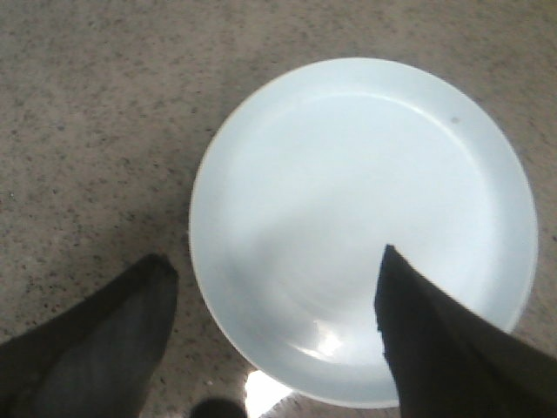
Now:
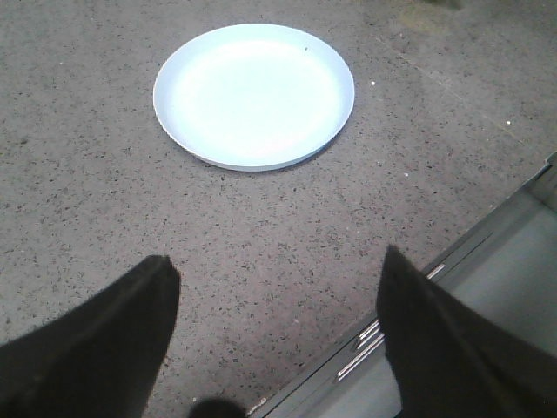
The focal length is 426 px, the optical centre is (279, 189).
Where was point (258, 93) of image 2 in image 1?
[367, 210]
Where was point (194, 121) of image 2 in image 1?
[258, 266]
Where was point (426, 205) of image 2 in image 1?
out of view
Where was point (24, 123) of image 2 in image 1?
out of view
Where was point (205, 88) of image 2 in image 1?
[278, 187]
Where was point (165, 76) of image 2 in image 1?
[212, 167]
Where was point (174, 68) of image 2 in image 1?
[227, 146]
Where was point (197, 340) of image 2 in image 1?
out of view
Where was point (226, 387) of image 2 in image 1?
out of view
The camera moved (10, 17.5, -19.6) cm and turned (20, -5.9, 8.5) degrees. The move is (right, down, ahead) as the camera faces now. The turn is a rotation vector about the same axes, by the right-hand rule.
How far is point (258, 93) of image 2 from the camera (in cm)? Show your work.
In image 1: (367, 210)
Lens distortion: small
Corrected for the turn = (367, 210) rotated by (-20, 5.9, -8.5) degrees = (437, 352)
Shift in y = 352 − 93 = 259 px
Pixels from centre = 352 − 189 = 163 px
Depth = (focal length × move down − pixels from centre × move ahead) ÷ shift = (426 × 17.5 − 163 × (-19.6)) ÷ 259 = (7455 − (-3194.8)) ÷ 259 = 10649.8 ÷ 259 = 41.1 cm
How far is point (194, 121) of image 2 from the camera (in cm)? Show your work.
In image 1: (258, 266)
Lens distortion: small
Corrected for the turn = (258, 266) rotated by (-20, 5.9, -8.5) degrees = (328, 436)
Shift in y = 436 − 121 = 315 px
Pixels from centre = 436 − 189 = 247 px
Depth = (focal length × move down − pixels from centre × move ahead) ÷ shift = (426 × 17.5 − 247 × (-19.6)) ÷ 315 = (7455 − (-4841.2)) ÷ 315 = 12296.2 ÷ 315 = 39.0 cm
